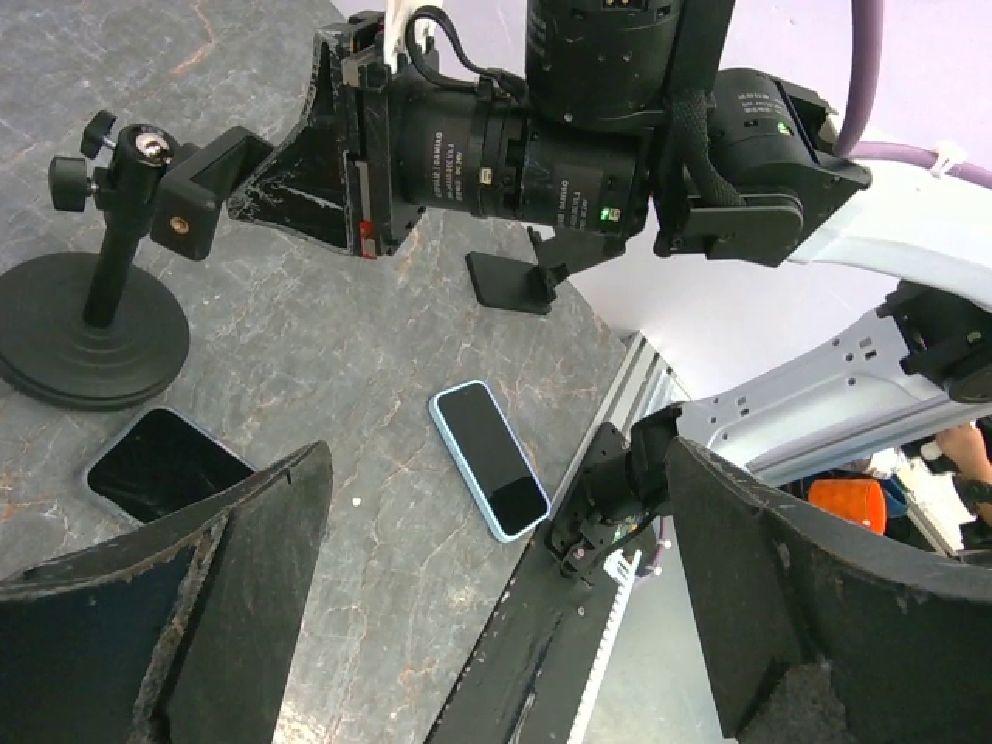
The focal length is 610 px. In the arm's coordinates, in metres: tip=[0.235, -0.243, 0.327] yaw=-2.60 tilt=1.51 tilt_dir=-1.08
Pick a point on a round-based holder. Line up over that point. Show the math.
Round-based holder: at (70, 363)
Spot straight below the gripper: (179, 651)
Error right in the picture ≈ -0.112 m
Error up in the picture ≈ 0.150 m
Picture right, in the arm's axes = (cos(yaw), sin(yaw)) = (cos(-2.60), sin(-2.60)) = (-0.857, -0.516)
Picture up, in the arm's axes = (-sin(yaw), cos(yaw)) = (0.516, -0.857)
Move = error right × picture right + error up × picture up = -0.112 × (-0.857, -0.516) + 0.150 × (0.516, -0.857) = (0.173, -0.071) m
Target = tip + move = (0.235, -0.243) + (0.173, -0.071) = (0.408, -0.314) m
Distance to move = √(0.173² + (-0.071)²) = 0.187 m
Lined up already (within 0.02 m)? 0.187 ≥ 0.02, so no
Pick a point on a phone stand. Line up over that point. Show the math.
Phone stand: at (95, 332)
Spot straight below the gripper: (179, 651)
Error right in the picture ≈ -0.107 m
Error up in the picture ≈ 0.175 m
Picture right, in the arm's axes = (cos(yaw), sin(yaw)) = (cos(-2.60), sin(-2.60)) = (-0.857, -0.516)
Picture up, in the arm's axes = (-sin(yaw), cos(yaw)) = (0.516, -0.857)
Move = error right × picture right + error up × picture up = -0.107 × (-0.857, -0.516) + 0.175 × (0.516, -0.857) = (0.182, -0.095) m
Target = tip + move = (0.235, -0.243) + (0.182, -0.095) = (0.417, -0.338) m
Distance to move = √(0.182² + (-0.095)²) = 0.205 m
Lined up already (within 0.02 m)? 0.205 ≥ 0.02, so no
